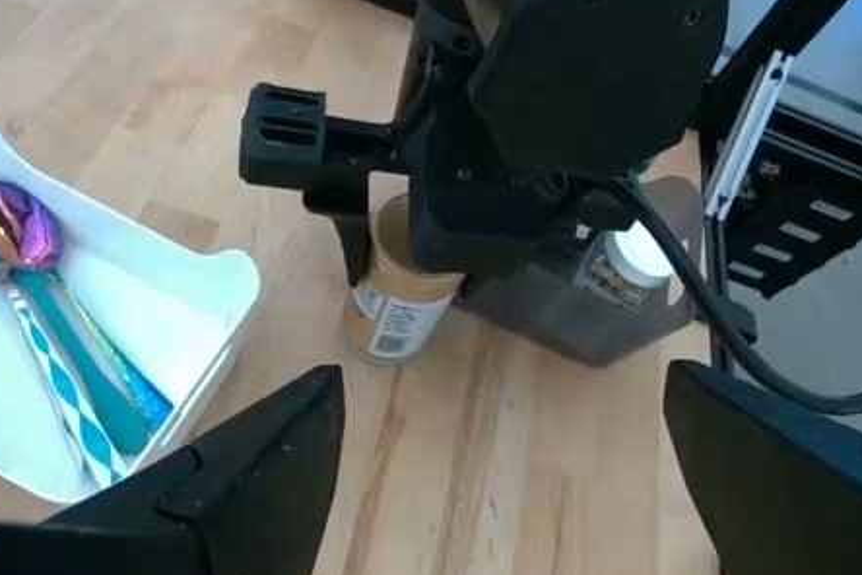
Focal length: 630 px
Which way, right or left, should you tell someone standing in front of the camera and facing it to turn so the lid located at (633, 249) is straight ahead?
=> left
For the quickest grab of the lid located at (633, 249), should the gripper parked at the right or left edge of the picture be used?
=> right
